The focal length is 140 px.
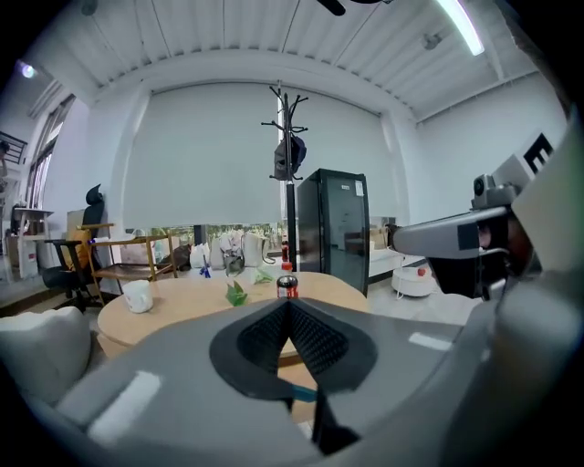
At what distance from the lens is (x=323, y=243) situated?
2.630 feet

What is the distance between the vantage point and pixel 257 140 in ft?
4.163

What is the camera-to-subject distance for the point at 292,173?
83.5cm

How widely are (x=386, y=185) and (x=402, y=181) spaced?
0.934ft

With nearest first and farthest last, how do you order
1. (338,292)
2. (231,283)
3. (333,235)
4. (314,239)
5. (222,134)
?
(338,292), (231,283), (333,235), (314,239), (222,134)

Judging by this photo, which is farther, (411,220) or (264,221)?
(411,220)

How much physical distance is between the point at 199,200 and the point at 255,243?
684 mm

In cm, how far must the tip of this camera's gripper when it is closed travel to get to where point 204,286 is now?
64.3

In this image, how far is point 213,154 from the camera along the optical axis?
3.802 feet

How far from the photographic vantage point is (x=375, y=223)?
170.4cm

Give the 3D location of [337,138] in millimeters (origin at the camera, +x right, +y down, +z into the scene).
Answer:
(589, -1185, 1494)

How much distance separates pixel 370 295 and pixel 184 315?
1.520 metres

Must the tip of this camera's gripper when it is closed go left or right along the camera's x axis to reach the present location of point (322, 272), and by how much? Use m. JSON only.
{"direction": "right", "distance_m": 0.191}

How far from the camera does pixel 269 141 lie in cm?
130.2

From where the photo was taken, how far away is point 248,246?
1.094 m

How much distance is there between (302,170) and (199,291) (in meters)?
1.373

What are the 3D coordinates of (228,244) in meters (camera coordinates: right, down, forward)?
(-0.490, 0.102, 1.041)

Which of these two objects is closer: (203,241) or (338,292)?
(338,292)

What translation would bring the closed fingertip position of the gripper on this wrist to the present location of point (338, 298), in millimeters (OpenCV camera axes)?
(164, 188, 346)

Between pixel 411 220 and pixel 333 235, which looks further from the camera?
pixel 411 220

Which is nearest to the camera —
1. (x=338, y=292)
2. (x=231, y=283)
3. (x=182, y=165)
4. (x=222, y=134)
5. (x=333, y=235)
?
(x=338, y=292)

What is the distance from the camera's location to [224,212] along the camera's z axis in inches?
47.68

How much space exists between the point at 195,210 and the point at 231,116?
3.568 feet

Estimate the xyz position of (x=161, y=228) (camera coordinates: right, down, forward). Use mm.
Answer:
(-1314, -37, 1103)

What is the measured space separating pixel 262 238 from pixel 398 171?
2.191 meters

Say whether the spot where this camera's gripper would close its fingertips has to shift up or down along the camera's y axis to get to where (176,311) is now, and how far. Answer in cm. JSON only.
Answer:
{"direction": "down", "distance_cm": 21.5}

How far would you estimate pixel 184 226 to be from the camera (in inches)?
46.07
